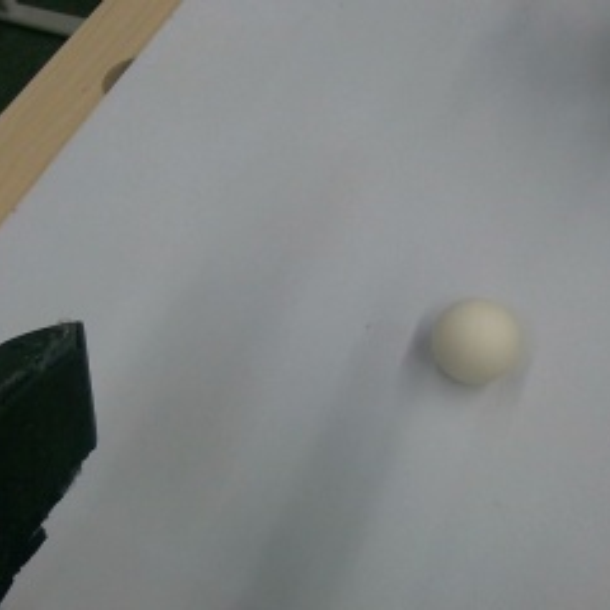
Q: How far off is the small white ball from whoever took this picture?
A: 247 millimetres.
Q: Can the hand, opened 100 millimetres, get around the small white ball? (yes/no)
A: Yes.
